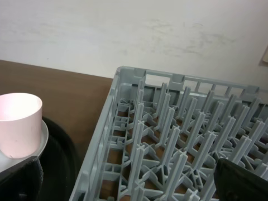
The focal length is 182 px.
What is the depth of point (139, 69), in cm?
43.7
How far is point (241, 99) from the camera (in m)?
0.425
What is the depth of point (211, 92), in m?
0.413
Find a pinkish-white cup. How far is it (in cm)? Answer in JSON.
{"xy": [13, 122], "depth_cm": 24.1}
